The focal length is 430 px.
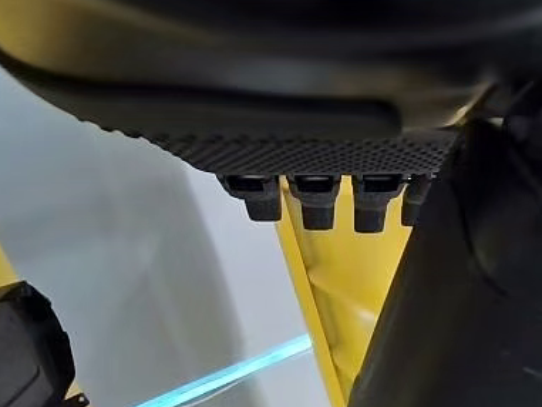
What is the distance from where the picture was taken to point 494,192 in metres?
0.059

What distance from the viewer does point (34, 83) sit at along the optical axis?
7.3cm

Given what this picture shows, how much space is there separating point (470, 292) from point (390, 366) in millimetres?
22

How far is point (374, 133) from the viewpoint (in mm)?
65

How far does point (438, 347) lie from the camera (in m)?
0.066

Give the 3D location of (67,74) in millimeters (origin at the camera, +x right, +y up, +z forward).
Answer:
(-28, 18, 70)

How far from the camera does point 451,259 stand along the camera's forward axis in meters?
0.064

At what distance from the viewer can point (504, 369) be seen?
0.060m

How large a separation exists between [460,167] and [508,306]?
0.023 meters

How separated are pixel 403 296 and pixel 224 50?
47 millimetres

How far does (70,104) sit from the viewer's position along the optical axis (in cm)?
7.3

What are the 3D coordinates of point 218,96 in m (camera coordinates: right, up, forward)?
(-0.007, 0.015, 0.067)

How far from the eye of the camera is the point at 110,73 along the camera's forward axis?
68 millimetres

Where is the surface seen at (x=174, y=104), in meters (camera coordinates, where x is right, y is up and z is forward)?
(-0.014, 0.014, 0.069)

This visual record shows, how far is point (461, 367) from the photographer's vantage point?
6.4 centimetres

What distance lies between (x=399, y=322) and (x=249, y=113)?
0.139ft
